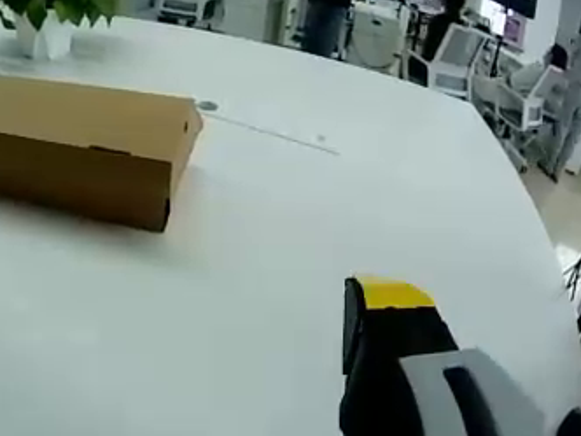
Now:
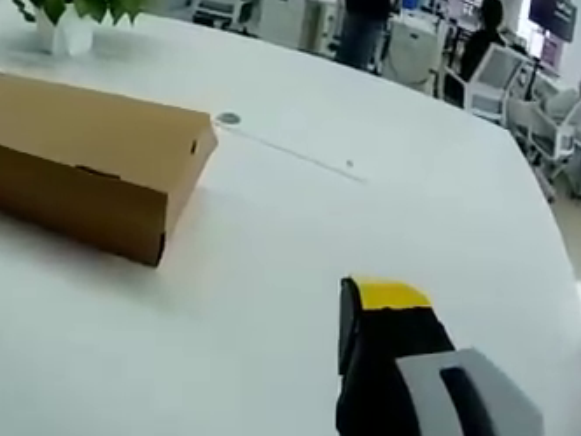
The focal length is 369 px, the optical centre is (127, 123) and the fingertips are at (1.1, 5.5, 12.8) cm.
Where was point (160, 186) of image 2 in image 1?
[165, 157]
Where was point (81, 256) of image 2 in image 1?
[88, 229]
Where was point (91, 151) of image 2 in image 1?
[97, 134]
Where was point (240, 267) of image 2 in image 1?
[234, 230]
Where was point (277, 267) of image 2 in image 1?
[267, 229]
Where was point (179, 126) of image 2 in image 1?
[171, 110]
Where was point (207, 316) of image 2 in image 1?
[209, 278]
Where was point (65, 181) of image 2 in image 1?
[73, 163]
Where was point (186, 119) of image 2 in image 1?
[176, 104]
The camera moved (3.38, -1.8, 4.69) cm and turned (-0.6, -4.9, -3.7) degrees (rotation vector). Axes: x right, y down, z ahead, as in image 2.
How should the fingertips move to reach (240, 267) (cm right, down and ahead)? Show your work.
In image 1: (234, 230)
Lens distortion: too large to triangulate
Depth ≈ 31.8 cm
Right of the camera ≈ 10.7 cm
Down from the camera ≈ 13.5 cm
From the fingertips = (right, down, depth) − fingertips = (10.7, 13.5, 31.8) − (1.1, 5.5, 12.8) = (9.6, 8.0, 19.0) cm
Between the fingers? no
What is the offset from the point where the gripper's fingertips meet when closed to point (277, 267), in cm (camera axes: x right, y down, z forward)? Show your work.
In image 1: (267, 229)
Lens distortion: too large to triangulate
Depth ≈ 31.5 cm
Right of the camera ≈ 14.4 cm
Down from the camera ≈ 13.8 cm
From the fingertips = (right, down, depth) − fingertips = (14.4, 13.8, 31.5) − (1.1, 5.5, 12.8) = (13.3, 8.3, 18.7) cm
Between the fingers? no
